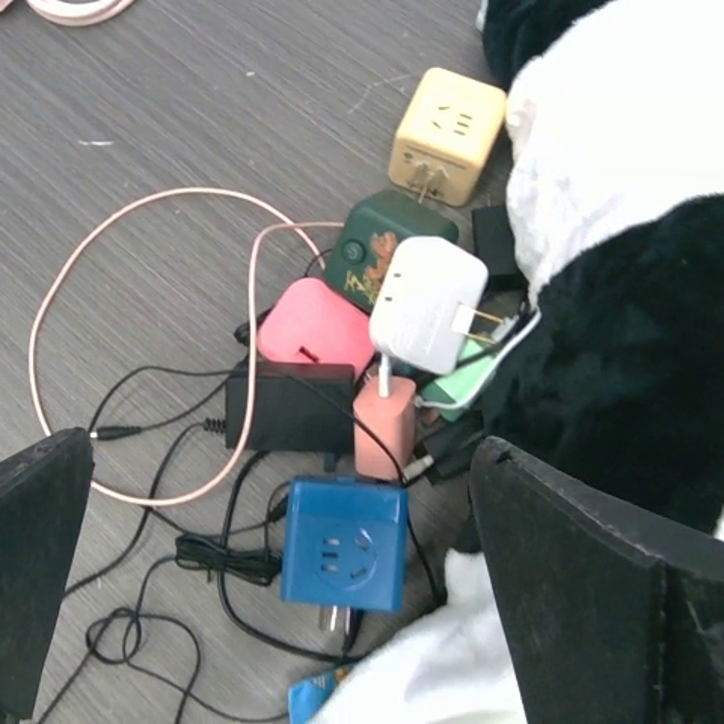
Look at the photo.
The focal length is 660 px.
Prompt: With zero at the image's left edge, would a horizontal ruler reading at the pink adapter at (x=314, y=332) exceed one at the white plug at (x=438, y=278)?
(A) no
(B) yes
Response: (A)

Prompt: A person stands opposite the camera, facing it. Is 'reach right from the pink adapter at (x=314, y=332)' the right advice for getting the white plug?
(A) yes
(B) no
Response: (B)

